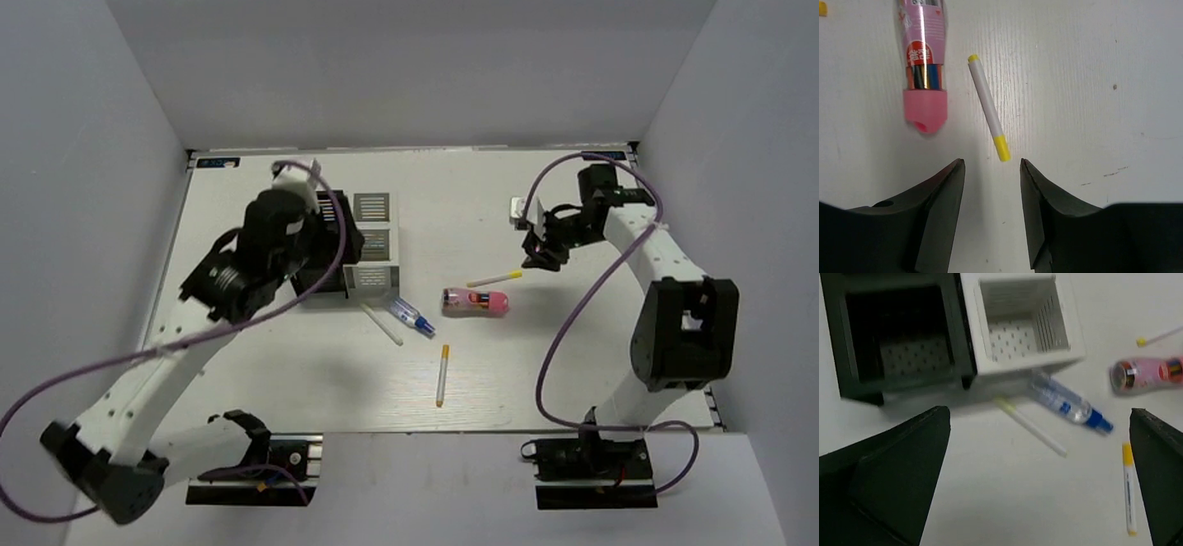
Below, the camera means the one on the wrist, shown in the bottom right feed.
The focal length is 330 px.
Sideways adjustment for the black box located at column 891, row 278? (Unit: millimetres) About 132 millimetres to the left.
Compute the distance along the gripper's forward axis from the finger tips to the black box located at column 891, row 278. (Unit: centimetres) 15.8 centimetres ahead.
